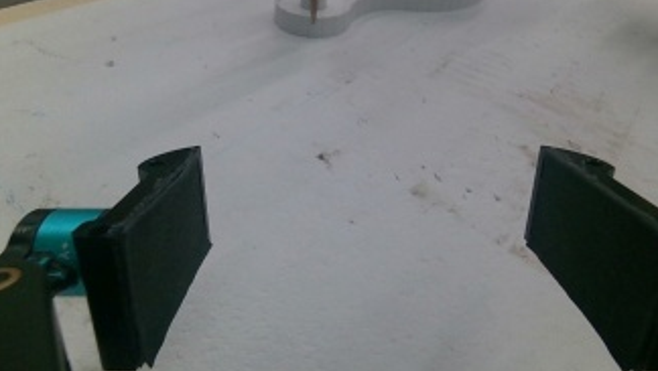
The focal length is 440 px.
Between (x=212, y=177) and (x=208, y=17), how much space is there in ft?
0.581

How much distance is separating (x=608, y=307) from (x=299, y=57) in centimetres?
25.1

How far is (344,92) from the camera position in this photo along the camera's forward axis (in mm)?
271

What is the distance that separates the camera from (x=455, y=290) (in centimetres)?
17.6

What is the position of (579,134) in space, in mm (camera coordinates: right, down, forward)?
(149, -30, 260)

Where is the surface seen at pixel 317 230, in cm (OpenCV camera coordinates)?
(-0.5, 1.9, 19.2)

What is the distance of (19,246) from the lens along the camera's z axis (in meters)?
0.079

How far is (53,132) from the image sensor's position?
0.222 meters

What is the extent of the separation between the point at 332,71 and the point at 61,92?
0.160 metres

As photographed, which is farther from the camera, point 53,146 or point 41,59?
point 41,59

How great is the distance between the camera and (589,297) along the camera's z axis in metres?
0.087

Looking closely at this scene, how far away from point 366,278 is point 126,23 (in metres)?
0.260

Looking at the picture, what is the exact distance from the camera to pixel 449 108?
0.877ft

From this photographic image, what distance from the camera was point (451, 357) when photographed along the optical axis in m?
0.156

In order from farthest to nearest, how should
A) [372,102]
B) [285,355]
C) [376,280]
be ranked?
1. [372,102]
2. [376,280]
3. [285,355]

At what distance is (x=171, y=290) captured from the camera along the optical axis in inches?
3.43

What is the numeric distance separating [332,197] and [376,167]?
32 mm

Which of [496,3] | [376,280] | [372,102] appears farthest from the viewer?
[496,3]

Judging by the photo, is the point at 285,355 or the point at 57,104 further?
the point at 57,104

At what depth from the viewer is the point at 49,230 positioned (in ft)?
0.262

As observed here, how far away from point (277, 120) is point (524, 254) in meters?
0.141

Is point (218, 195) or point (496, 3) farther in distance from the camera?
point (496, 3)

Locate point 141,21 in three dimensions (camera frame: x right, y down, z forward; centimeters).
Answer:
(-13.7, -12.0, 31.5)
